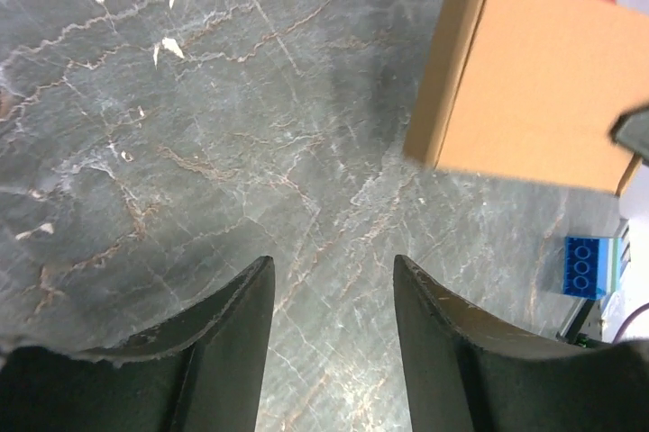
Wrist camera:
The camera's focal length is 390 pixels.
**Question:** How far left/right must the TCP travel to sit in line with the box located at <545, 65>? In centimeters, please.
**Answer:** Close to 9.3cm right.

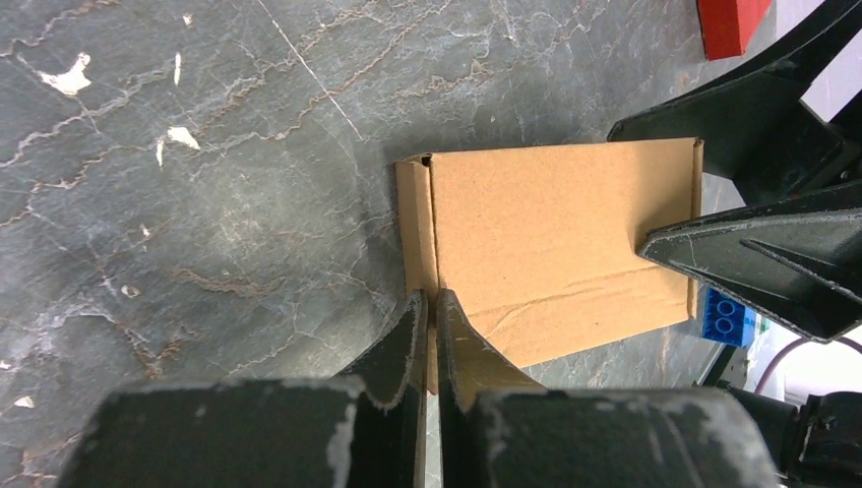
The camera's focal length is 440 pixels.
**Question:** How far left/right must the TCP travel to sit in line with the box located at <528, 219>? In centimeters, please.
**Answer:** Close to 3.5cm right.

